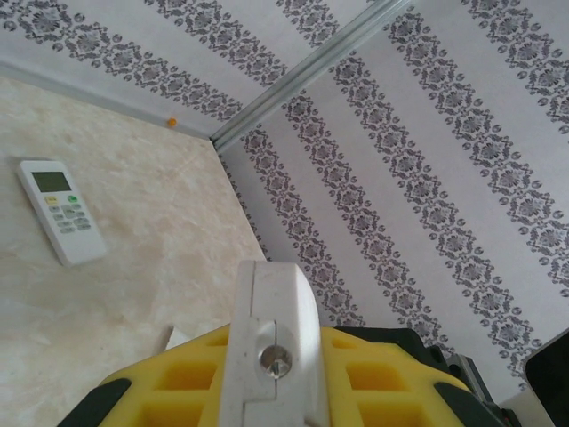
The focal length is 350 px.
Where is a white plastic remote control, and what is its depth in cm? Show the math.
Pixel: (68, 222)
Opposite edges: (36, 160), (87, 261)
Size in the image = √((87 - 36)² + (261 - 160)²) = 113 px
Real size ≈ 13.3 cm
Distance = focal length · real size / size in the image = 350 · 13.3 / 113 = 41.2 cm
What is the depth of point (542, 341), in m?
0.59
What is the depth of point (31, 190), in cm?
37.9
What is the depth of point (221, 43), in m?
0.62
